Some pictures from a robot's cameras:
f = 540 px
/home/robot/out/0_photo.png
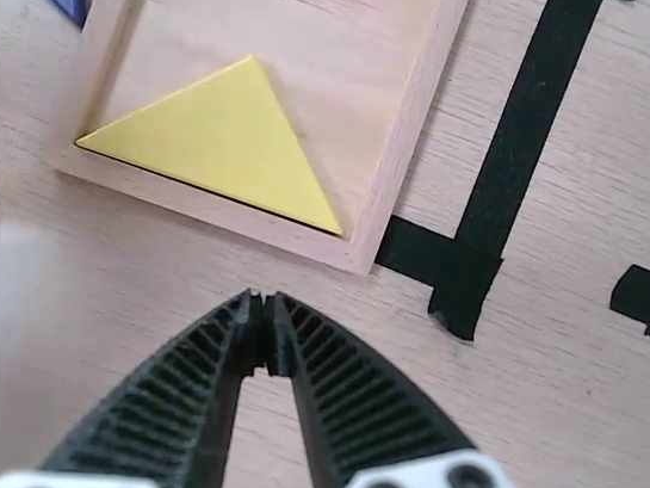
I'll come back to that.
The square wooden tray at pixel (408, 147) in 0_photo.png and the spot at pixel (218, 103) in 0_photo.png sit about 6.8 centimeters from each other.
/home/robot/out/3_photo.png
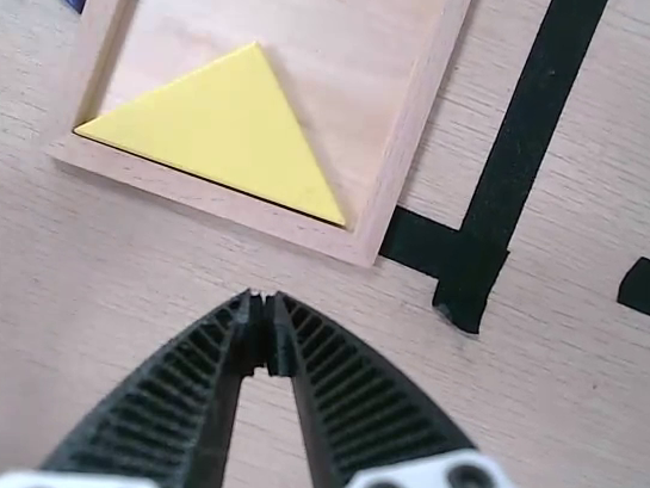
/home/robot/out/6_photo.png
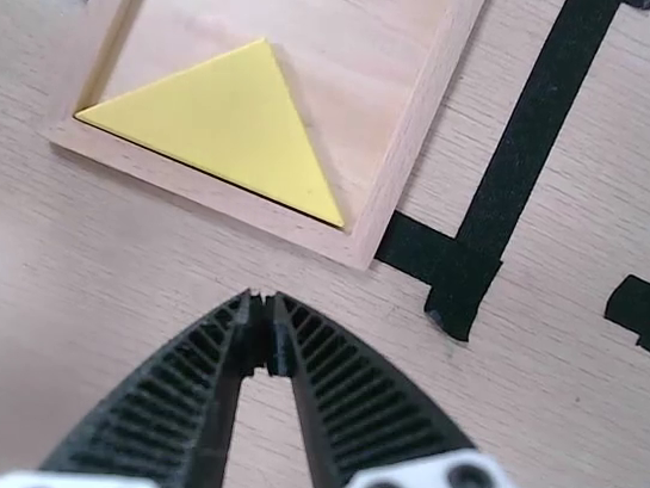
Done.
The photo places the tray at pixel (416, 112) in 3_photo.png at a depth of 18.7 centimeters.
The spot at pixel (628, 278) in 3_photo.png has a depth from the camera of 20.2 centimeters.
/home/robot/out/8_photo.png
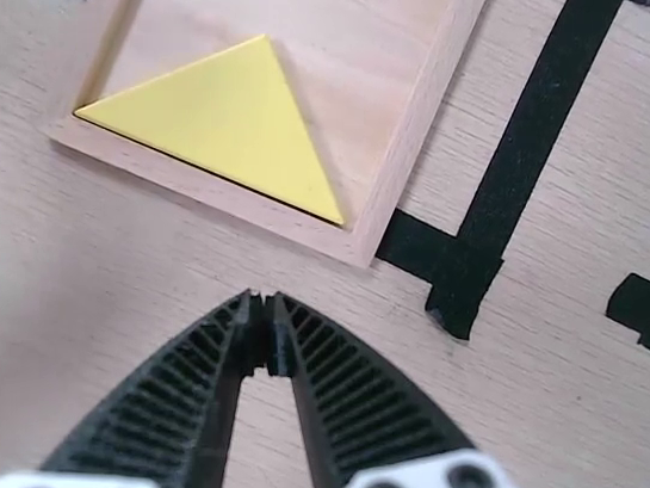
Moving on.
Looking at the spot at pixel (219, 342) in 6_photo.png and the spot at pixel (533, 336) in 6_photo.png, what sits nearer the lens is the spot at pixel (219, 342) in 6_photo.png.
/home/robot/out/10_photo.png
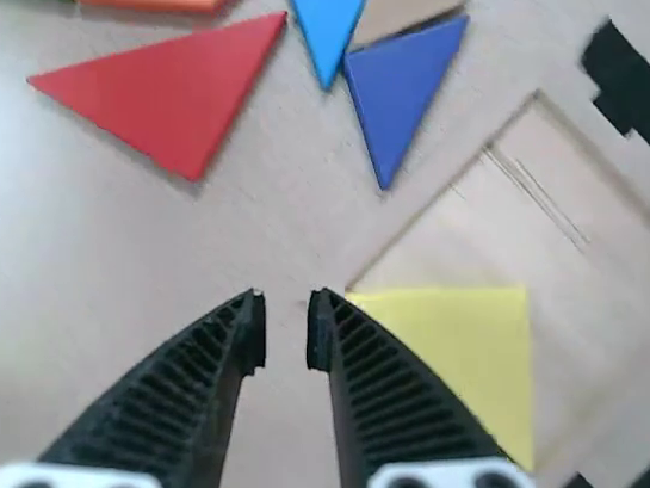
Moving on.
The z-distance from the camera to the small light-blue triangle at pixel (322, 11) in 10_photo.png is 19.3 centimeters.
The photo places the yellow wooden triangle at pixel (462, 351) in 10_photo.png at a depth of 20.3 centimeters.
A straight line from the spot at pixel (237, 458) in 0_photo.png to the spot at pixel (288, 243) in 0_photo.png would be 8.2 centimeters long.
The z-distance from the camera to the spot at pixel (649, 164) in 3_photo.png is 20.0 centimeters.
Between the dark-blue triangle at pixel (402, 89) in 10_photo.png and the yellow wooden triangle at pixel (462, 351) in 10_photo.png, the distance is 9.9 centimeters.
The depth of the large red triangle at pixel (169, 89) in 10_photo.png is 19.5 centimeters.
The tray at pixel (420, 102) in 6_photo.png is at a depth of 18.8 centimeters.
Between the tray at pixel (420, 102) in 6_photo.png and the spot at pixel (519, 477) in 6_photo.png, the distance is 14.2 centimeters.
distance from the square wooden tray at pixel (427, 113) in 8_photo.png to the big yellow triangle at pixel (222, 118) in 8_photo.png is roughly 7.0 centimeters
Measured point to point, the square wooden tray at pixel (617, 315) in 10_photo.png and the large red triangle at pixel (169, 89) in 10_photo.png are 18.9 centimeters apart.
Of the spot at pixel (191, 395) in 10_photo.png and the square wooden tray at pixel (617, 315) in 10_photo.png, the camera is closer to the spot at pixel (191, 395) in 10_photo.png.
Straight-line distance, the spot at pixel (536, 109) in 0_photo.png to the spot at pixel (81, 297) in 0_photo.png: 17.8 centimeters.
